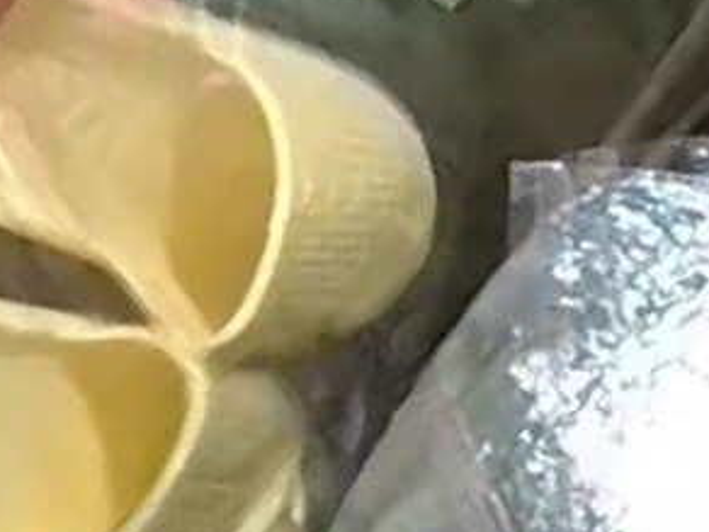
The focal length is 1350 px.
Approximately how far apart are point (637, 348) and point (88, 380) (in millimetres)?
182

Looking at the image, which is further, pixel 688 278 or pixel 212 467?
pixel 212 467

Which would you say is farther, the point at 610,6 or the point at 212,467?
the point at 610,6

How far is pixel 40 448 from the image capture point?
0.456 m

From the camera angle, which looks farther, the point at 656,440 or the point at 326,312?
the point at 326,312

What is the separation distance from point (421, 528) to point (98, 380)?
128 mm

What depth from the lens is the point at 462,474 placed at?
40.7 cm

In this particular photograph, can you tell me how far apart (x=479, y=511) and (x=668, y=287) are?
3.70 inches

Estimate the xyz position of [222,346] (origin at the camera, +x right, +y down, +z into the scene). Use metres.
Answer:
(-0.047, 0.029, 0.483)

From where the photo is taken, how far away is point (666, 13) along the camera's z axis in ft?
2.065

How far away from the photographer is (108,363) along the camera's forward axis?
0.462 m

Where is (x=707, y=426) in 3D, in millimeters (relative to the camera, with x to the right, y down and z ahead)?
(107, 48, 413)

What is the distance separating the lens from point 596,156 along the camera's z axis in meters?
0.442

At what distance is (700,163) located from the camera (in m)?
0.445

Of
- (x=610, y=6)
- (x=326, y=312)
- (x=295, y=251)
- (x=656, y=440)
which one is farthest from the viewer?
(x=610, y=6)

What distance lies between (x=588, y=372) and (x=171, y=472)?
15.2cm

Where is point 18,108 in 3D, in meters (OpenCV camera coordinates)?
(-0.113, -0.053, 0.451)

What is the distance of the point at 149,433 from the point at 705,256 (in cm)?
19.6

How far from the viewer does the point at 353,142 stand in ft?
1.668

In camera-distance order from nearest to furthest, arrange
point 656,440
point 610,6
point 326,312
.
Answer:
point 656,440
point 326,312
point 610,6

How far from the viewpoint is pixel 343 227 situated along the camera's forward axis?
0.507 m

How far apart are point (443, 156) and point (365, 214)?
16.2cm

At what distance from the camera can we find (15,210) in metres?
0.460
